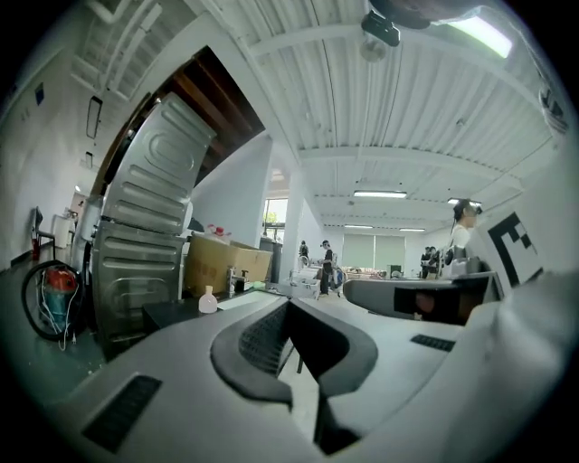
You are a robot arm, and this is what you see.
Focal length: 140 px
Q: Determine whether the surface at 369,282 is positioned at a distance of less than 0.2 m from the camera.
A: Yep
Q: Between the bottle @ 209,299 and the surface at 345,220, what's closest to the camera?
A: The bottle @ 209,299
